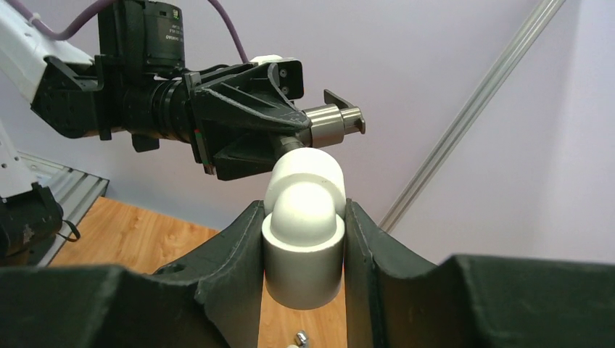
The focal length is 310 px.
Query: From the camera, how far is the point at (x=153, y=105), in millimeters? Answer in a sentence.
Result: The estimated depth of the point at (x=153, y=105) from the camera is 269 millimeters.
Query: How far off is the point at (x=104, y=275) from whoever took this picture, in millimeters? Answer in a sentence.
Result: The range from the camera to the point at (x=104, y=275) is 36 millimeters.
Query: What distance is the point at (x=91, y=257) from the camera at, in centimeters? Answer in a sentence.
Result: Along the camera's viewing axis, the point at (x=91, y=257) is 53.2 centimeters out.
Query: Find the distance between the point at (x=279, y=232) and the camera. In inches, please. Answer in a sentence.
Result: Along the camera's viewing axis, the point at (x=279, y=232) is 4.6 inches out.
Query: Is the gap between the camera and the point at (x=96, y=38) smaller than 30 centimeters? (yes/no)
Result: No
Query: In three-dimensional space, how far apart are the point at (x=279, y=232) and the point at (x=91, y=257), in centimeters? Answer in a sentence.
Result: A string stretched from the point at (x=279, y=232) to the point at (x=91, y=257) would measure 56.3 centimeters.
